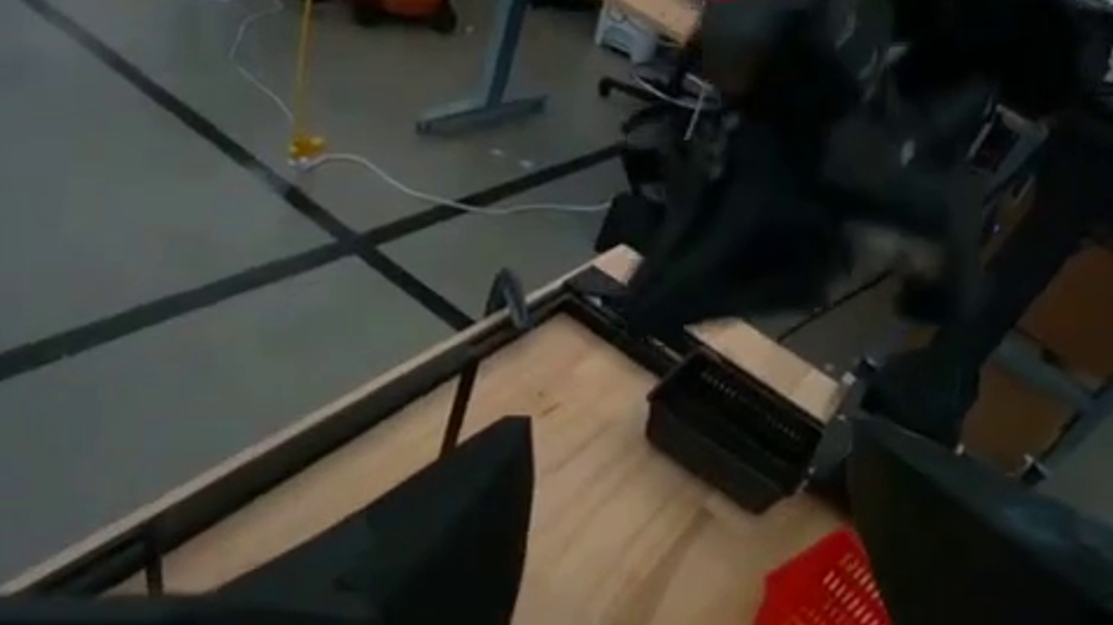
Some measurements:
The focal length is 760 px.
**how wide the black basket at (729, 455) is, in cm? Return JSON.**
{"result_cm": 15.8}

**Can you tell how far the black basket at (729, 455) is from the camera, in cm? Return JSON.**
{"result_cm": 66.8}

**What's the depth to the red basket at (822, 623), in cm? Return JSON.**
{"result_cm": 55.9}

